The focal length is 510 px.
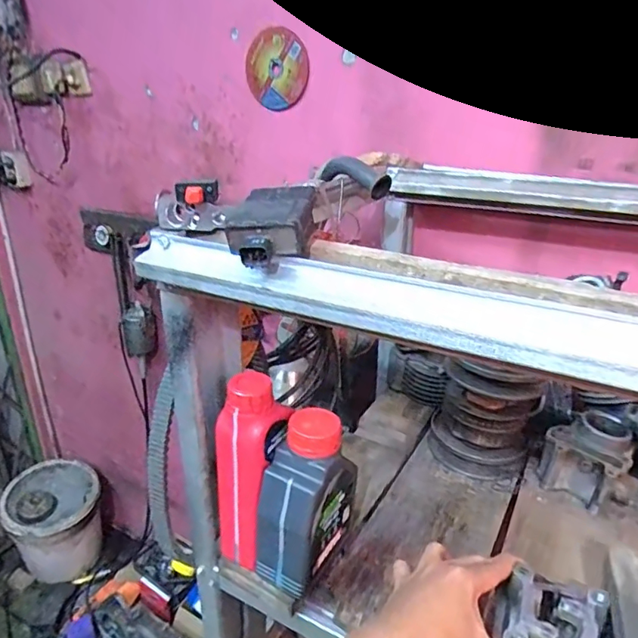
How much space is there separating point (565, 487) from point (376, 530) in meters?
0.271

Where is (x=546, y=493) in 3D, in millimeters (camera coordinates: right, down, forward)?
(306, 235, 691)

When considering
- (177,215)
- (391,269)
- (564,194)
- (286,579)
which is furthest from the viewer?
(564,194)

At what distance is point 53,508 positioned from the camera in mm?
1619

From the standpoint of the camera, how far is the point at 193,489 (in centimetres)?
55.8

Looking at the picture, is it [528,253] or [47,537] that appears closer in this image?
[528,253]

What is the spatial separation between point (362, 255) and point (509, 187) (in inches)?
18.53

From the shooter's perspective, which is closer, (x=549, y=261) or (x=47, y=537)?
(x=549, y=261)

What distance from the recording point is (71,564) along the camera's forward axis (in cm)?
174.3

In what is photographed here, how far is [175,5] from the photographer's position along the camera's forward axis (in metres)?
0.984

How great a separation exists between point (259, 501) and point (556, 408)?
51.7 centimetres

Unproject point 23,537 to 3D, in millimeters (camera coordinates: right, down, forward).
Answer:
(-894, 661, 1554)

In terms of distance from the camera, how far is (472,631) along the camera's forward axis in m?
0.407

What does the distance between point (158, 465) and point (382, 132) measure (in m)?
0.697

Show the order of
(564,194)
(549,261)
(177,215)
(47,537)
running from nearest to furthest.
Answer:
1. (177,215)
2. (564,194)
3. (549,261)
4. (47,537)

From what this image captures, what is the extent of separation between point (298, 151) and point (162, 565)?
1.365 meters

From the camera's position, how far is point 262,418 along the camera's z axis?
496 mm

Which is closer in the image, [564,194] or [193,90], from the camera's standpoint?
[564,194]

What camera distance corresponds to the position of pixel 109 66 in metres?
1.157

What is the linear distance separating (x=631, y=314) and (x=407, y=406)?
1.940 ft

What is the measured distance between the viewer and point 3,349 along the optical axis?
5.376 ft

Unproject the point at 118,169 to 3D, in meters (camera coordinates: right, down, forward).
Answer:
(-0.498, -0.370, 1.272)

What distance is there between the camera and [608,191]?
2.343 feet
